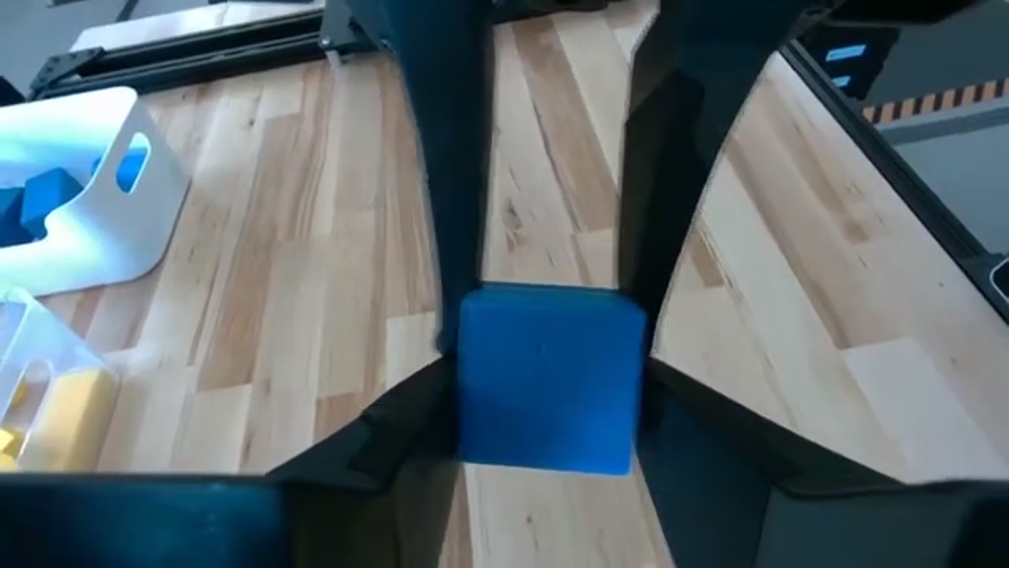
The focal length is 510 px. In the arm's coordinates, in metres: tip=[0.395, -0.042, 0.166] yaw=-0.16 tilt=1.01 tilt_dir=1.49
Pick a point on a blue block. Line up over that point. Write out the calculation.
Blue block: pixel (552, 338)
Going straight down, the gripper lands at: (555, 377)
Gap right in the picture ≈ 0.001 m
Gap up in the picture ≈ -0.004 m
Picture right, in the arm's axes = (cos(yaw), sin(yaw)) = (cos(-0.16), sin(-0.16)) = (0.987, -0.159)
Picture up, in the arm's axes = (-sin(yaw), cos(yaw)) = (0.159, 0.987)
Move = gap right × picture right + gap up × picture up = 0.001 × (0.987, -0.159) + (-0.004) × (0.159, 0.987) = (0.000, -0.004) m
Goal = tip + move = (0.395, -0.042) + (0.000, -0.004) = (0.395, -0.046) m
Length of the move = √(0.000² + (-0.004)²) = 0.004 m
Lined up already (within 0.02 m)? 0.004 < 0.02, so yes
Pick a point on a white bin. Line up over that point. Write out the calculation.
White bin: pixel (103, 245)
Going straight down, the gripper lands at: (555, 377)
Gap right in the picture ≈ -0.316 m
Gap up in the picture ≈ 0.191 m
Picture right, in the arm's axes = (cos(yaw), sin(yaw)) = (cos(-0.16), sin(-0.16)) = (0.987, -0.159)
Picture up, in the arm's axes = (-sin(yaw), cos(yaw)) = (0.159, 0.987)
Move = gap right × picture right + gap up × picture up = -0.316 × (0.987, -0.159) + 0.191 × (0.159, 0.987) = (-0.282, 0.239) m
Goal = tip + move = (0.395, -0.042) + (-0.282, 0.239) = (0.113, 0.197) m
Length of the move = √((-0.282)² + 0.239²) = 0.370 m
Lined up already (within 0.02 m)? 0.370 ≥ 0.02, so no
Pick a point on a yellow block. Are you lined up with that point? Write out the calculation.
Yellow block: pixel (65, 439)
Going straight down, the gripper lands at: (555, 377)
Gap right in the picture ≈ -0.298 m
Gap up in the picture ≈ 0.061 m, ignoring height (the point only appears below the landing spot because of the viewpoint)
Picture right, in the arm's axes = (cos(yaw), sin(yaw)) = (cos(-0.16), sin(-0.16)) = (0.987, -0.159)
Picture up, in the arm's axes = (-sin(yaw), cos(yaw)) = (0.159, 0.987)
Move = gap right × picture right + gap up × picture up = -0.298 × (0.987, -0.159) + 0.061 × (0.159, 0.987) = (-0.284, 0.108) m
Goal = tip + move = (0.395, -0.042) + (-0.284, 0.108) = (0.111, 0.066) m
Length of the move = √((-0.284)² + 0.108²) = 0.304 m
Lined up (within 0.02 m)? 0.304 ≥ 0.02, so no
